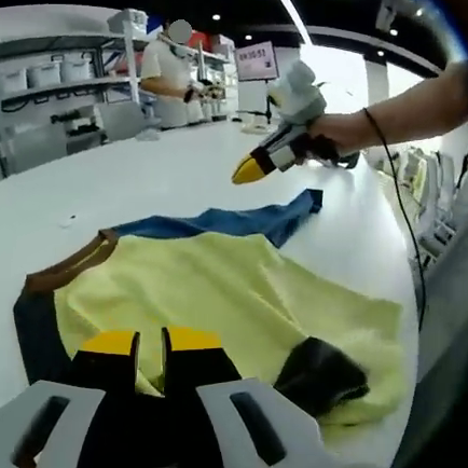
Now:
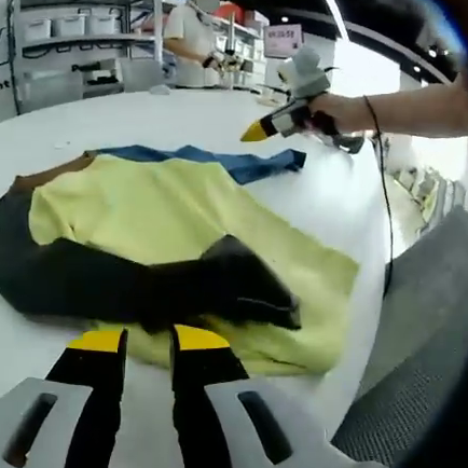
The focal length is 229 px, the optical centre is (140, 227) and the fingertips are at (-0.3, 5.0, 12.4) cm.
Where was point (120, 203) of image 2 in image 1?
[166, 303]
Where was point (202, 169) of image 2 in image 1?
[245, 245]
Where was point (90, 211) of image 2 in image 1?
[134, 322]
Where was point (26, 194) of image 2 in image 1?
[46, 300]
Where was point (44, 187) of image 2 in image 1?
[69, 293]
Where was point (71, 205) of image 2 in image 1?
[109, 317]
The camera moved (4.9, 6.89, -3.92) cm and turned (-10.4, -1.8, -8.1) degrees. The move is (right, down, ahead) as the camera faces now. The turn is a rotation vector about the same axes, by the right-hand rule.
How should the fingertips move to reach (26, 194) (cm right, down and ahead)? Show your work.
Same point in image 1: (46, 300)
Lens distortion: too large to triangulate
Depth by eye ≈ 27.5 cm
Right of the camera ≈ -15.1 cm
Down from the camera ≈ -4.3 cm
From the fingertips = (right, down, depth) - fingertips = (-15.1, -4.3, 27.5) - (-0.3, 5.0, 12.4) = (-14.8, -9.3, 15.1) cm
Would the fingertips close on that exact spot? no
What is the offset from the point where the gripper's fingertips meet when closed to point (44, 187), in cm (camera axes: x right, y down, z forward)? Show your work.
Same point in image 1: (69, 293)
Lens distortion: too large to triangulate
Depth by eye ≈ 27.3 cm
Right of the camera ≈ -12.3 cm
Down from the camera ≈ -5.2 cm
From the fingertips = (right, down, depth) - fingertips = (-12.3, -5.2, 27.3) - (-0.3, 5.0, 12.4) = (-12.0, -10.2, 14.9) cm
Would the fingertips close on that exact spot? no
